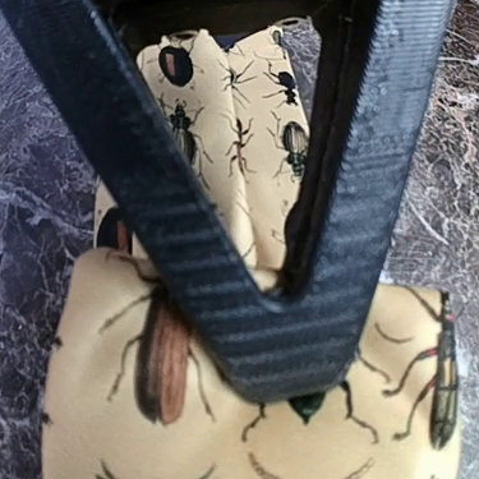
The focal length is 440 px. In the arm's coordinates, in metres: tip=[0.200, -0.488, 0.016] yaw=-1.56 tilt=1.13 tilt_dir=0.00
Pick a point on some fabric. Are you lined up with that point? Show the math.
Fabric: pixel (142, 411)
Where the gripper would land if lowered vertically: (234, 412)
Gap right in the picture ≈ -0.012 m
Gap up in the picture ≈ -0.010 m
Picture right, in the arm's axes = (cos(yaw), sin(yaw)) = (cos(-1.56), sin(-1.56)) = (0.011, -1.000)
Picture up, in the arm's axes = (-sin(yaw), cos(yaw)) = (1.000, 0.011)
Move = gap right × picture right + gap up × picture up = -0.012 × (0.011, -1.000) + (-0.010) × (1.000, 0.011) = (-0.010, 0.012) m
Target = tip + move = (0.200, -0.488) + (-0.010, 0.012) = (0.190, -0.476) m
Distance to move = √((-0.010)² + 0.012²) = 0.016 m
Lined up (within 0.02 m)? 0.016 < 0.02, so yes
